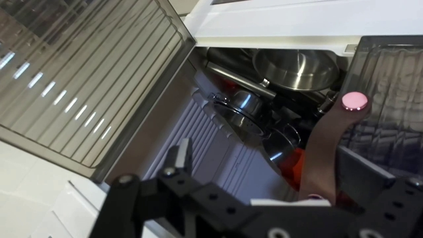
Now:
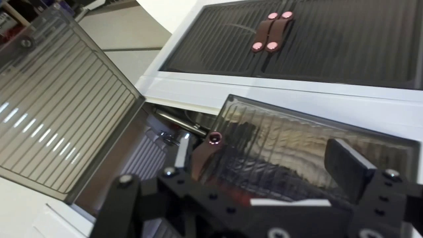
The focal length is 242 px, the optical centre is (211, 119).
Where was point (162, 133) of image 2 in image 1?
[213, 96]
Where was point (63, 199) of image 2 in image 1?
[90, 176]
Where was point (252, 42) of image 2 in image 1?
out of view
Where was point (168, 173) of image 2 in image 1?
on the gripper
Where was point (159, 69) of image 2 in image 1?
[213, 3]
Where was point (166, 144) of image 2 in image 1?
[216, 113]
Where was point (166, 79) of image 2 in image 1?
[224, 12]
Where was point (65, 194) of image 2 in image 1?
[93, 169]
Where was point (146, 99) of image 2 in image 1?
[196, 43]
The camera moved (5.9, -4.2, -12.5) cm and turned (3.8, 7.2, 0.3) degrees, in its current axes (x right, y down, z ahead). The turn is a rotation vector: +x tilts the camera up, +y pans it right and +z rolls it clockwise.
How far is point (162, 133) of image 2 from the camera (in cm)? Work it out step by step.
Same point in image 1: (213, 96)
Lens distortion: small
With the camera's turn undone = (213, 96) rotated by (-3.8, -7.2, -0.3) degrees = (182, 112)
Disparity in y = 112 - 133 = -21 px
Pixels from centre = 112 - 119 = -7 px
Depth = (focal length * move down - pixels from centre * move ahead) / disparity = (242 * (-4.2) - (-7) * (-12.5)) / (-21) = (-1016.4 - 87.5) / (-21) = -1103.9 / (-21) = 52.6 cm
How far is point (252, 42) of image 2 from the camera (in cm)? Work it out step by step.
Same point in image 1: out of view, so can't triangulate
Depth by eye: about 40.6 cm
